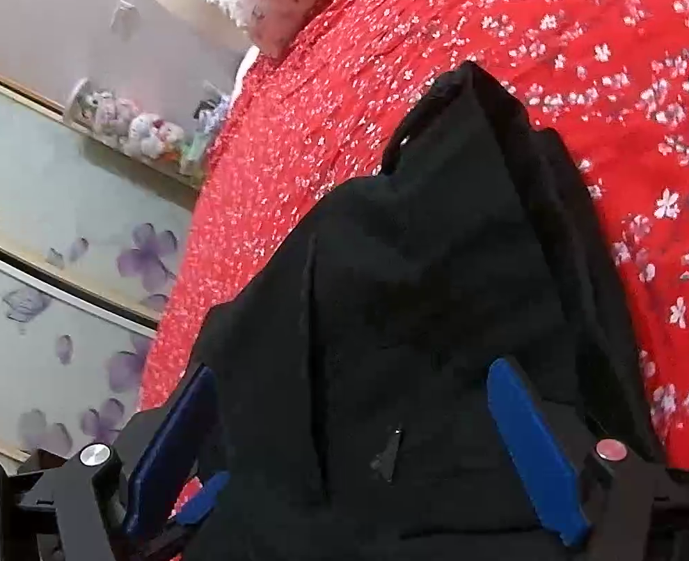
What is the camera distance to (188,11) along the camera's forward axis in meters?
1.393

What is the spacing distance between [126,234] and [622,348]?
212.3cm

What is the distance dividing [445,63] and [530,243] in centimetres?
19.3

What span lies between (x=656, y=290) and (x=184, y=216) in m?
2.250

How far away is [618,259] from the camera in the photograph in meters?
0.123

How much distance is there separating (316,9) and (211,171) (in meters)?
0.488

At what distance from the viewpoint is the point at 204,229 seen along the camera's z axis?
82.4 centimetres

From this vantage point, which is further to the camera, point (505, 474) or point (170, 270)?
point (170, 270)

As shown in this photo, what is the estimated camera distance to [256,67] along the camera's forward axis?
120.0cm

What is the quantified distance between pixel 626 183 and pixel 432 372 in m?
0.104

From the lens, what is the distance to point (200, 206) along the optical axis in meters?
0.981

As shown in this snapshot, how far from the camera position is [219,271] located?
59.9 cm

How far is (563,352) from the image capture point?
0.398 ft

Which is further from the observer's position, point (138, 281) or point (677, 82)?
point (138, 281)

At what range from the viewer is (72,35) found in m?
1.514

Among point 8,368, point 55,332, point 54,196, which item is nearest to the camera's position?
point 8,368

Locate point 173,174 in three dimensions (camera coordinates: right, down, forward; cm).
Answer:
(-86.7, -52.3, 200.2)

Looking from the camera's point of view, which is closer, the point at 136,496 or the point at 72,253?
the point at 136,496

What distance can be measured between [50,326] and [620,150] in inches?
75.98

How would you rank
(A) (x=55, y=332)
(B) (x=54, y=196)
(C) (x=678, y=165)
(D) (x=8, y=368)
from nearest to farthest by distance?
(C) (x=678, y=165) < (D) (x=8, y=368) < (A) (x=55, y=332) < (B) (x=54, y=196)

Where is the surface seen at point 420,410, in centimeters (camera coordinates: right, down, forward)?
(3.0, 5.2, 16.5)

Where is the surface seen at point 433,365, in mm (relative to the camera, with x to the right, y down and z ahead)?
(35, 34, 166)

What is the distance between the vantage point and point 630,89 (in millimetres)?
134
